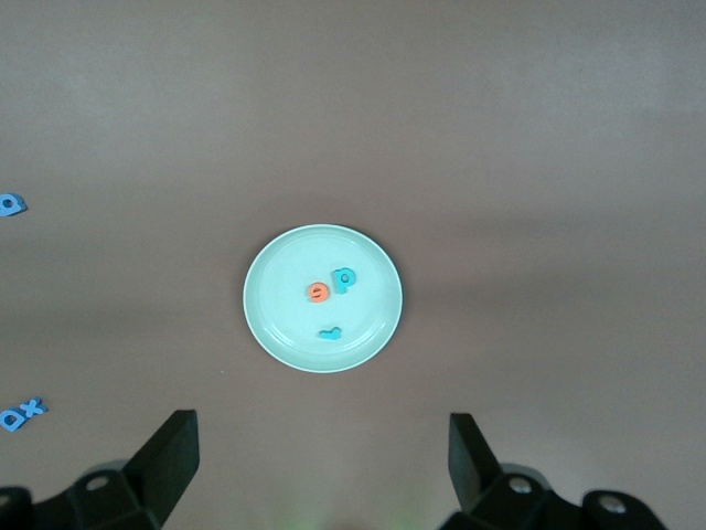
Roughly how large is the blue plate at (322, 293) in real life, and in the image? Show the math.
Physical size ≈ 19.8 cm
Opposite edges: (244, 298), (402, 298)
Size in pixels = 402 - 244 = 158 px
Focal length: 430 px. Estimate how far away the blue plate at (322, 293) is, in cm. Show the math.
Distance from the camera = focal length · physical size / size in pixels = 430 · 19.8 / 158 = 53.9 cm
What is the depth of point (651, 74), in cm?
49.8
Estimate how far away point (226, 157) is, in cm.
50.6
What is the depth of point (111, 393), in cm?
58.8
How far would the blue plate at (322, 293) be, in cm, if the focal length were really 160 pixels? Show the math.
Distance from the camera = focal length · physical size / size in pixels = 160 · 19.8 / 158 = 20.1 cm
